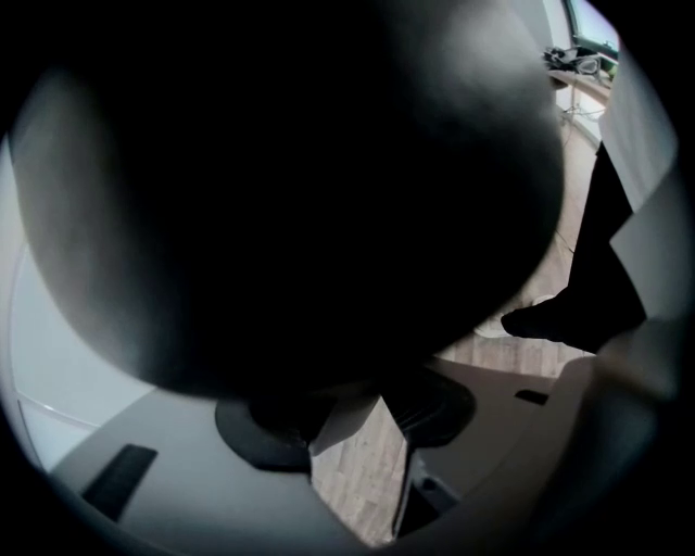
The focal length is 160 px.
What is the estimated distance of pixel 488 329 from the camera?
26.69 inches

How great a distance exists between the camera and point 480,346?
27.97 inches

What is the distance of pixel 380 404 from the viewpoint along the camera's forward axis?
0.893 metres

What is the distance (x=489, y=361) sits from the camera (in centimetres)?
65.5
